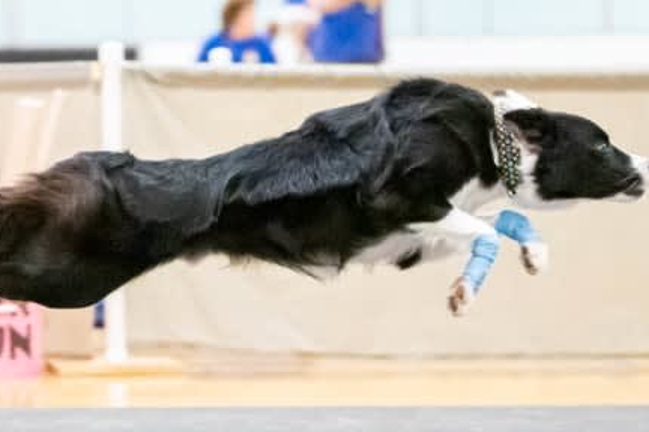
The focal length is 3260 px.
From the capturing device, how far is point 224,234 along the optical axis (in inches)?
350

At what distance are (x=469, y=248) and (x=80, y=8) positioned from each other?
14.5 m

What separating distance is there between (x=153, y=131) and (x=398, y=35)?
23.6 ft

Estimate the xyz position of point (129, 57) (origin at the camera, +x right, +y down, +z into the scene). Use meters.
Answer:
(-1.33, -1.09, 22.35)

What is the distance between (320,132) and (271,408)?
3744mm

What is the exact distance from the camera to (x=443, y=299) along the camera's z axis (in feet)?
49.7

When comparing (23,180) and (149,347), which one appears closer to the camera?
(23,180)

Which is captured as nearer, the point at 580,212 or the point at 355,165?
the point at 355,165

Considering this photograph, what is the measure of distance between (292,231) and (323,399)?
14.4ft

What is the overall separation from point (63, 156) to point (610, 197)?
5.87 meters

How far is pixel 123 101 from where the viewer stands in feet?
50.3

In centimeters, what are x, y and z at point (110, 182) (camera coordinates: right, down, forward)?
(-58, -9, 881)

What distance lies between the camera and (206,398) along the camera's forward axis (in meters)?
13.5

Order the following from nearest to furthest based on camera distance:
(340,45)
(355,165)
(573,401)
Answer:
(355,165) < (573,401) < (340,45)

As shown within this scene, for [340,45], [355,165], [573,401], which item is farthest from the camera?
[340,45]

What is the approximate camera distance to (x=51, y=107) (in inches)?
598

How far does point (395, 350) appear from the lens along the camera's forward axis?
50.2 feet

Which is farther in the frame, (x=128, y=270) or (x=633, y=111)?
(x=633, y=111)

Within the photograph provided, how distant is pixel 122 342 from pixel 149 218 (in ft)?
21.3

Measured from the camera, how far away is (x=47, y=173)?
904 centimetres

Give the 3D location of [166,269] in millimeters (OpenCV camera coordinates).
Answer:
(-741, 249, 15241)

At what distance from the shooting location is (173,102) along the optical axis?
50.2 ft

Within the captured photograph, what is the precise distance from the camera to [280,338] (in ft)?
50.1
